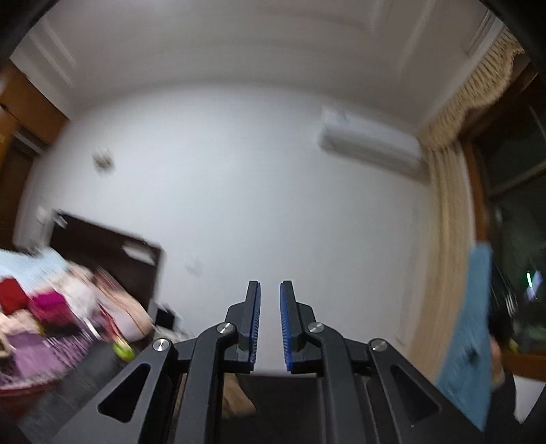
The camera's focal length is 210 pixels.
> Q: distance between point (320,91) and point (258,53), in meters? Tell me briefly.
Taking depth into account, point (320,91) and point (258,53) are 0.720 meters apart.
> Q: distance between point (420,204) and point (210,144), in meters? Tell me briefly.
Taking depth into account, point (420,204) and point (210,144) are 1.858 meters apart.
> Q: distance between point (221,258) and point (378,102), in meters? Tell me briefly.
Taking depth into account, point (221,258) and point (378,102) are 2.045 meters apart.
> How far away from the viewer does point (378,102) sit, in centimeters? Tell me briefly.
From the viewpoint of this photo, point (378,102) is 158.2 centimeters away.
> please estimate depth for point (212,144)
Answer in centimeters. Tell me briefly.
In this image, the depth of point (212,144) is roughly 159.6 centimeters.
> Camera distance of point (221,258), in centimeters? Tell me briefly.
In this image, the depth of point (221,258) is roughly 138.2 centimeters.
